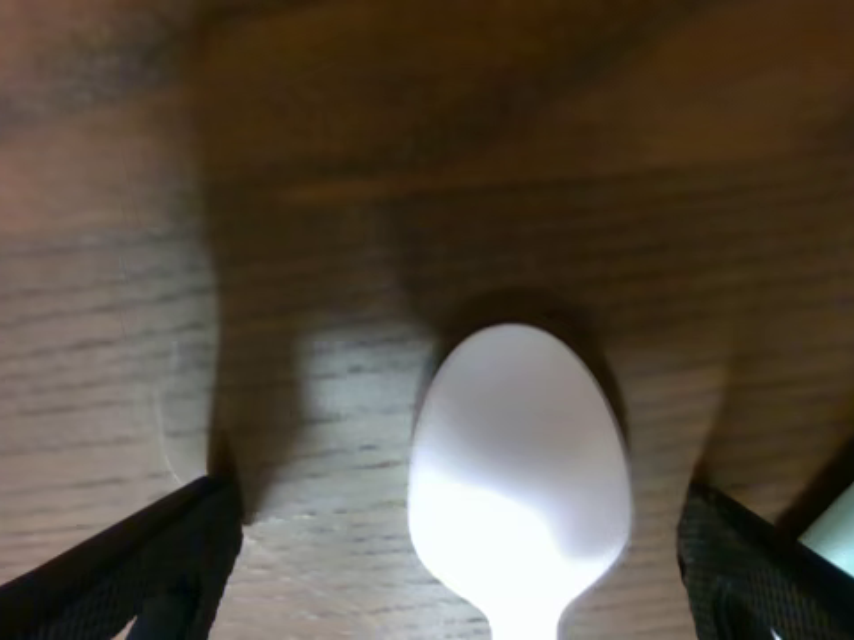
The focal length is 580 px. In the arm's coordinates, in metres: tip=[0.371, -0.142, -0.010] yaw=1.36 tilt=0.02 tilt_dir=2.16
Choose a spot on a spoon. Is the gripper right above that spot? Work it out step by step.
Spoon: pixel (518, 461)
Going straight down, the gripper lands at: (454, 529)
Error right in the picture ≈ 0.010 m
Error up in the picture ≈ 0.017 m
Picture right, in the arm's axes = (cos(yaw), sin(yaw)) = (cos(1.36), sin(1.36)) = (0.209, 0.978)
Picture up, in the arm's axes = (-sin(yaw), cos(yaw)) = (-0.978, 0.209)
Move = error right · picture right + error up · picture up = 0.010 · (0.209, 0.978) + 0.017 · (-0.978, 0.209) = (-0.015, 0.013) m
Goal = tip + move = (0.371, -0.142) + (-0.015, 0.013) = (0.356, -0.129) m
Distance to move = √((-0.015)² + 0.013²) = 0.01985 m
Lined up (within 0.02 m)? 0.01985 < 0.02, so yes
